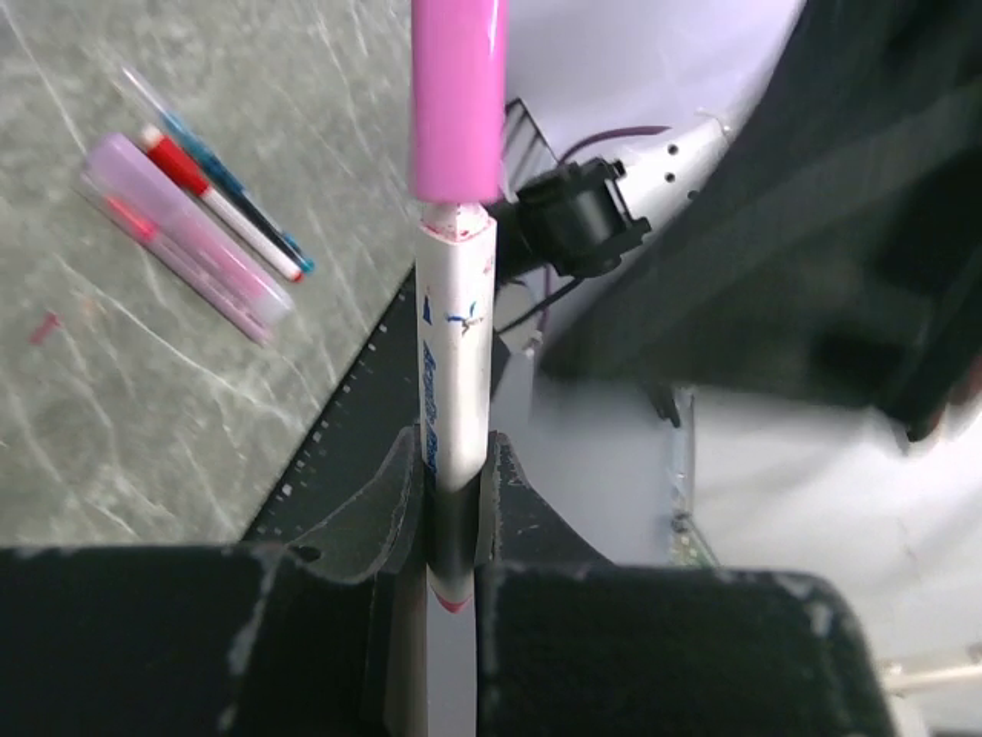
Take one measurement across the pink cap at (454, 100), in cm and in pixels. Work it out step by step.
Real span ≈ 1.2 cm
Edges: (414, 100), (504, 101)
Span in the image = √((504 − 414)² + (101 − 100)²) = 90 px
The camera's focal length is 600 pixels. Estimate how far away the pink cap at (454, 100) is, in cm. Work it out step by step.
Depth = focal length × real span ÷ span in the image = 600 × 1.2 ÷ 90 = 8.0 cm
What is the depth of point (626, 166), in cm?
44.4
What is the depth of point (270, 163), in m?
0.384
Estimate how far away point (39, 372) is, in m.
0.250
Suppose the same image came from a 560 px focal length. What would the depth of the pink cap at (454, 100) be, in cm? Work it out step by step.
Depth = focal length × real span ÷ span in the image = 560 × 1.2 ÷ 90 = 7.5 cm
